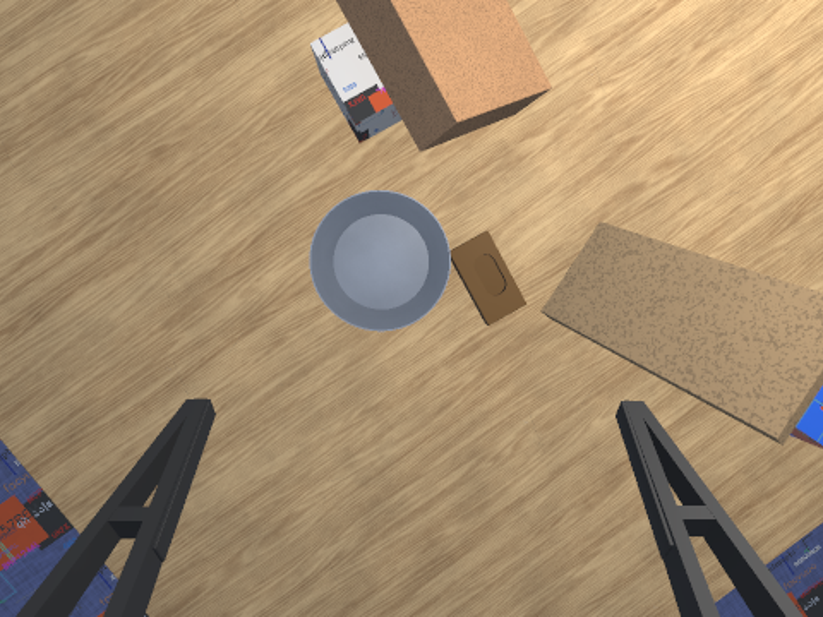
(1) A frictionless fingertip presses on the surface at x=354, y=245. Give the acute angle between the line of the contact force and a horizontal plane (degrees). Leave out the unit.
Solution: 90
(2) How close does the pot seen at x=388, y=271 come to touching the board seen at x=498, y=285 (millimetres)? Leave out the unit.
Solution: 14
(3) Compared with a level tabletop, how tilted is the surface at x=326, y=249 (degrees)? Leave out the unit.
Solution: 76
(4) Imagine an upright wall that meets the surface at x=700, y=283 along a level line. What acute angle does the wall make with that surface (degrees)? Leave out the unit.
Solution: 34
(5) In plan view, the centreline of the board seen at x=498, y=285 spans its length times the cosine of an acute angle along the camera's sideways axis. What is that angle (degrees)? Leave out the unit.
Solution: 61
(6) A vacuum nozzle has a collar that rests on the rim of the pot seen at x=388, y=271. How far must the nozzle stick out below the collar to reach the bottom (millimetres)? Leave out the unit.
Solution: 61
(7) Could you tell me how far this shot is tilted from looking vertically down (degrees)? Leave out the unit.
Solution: 5
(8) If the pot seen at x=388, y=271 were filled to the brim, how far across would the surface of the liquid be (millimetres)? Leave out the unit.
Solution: 116
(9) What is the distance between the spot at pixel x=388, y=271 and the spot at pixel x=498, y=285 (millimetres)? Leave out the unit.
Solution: 106
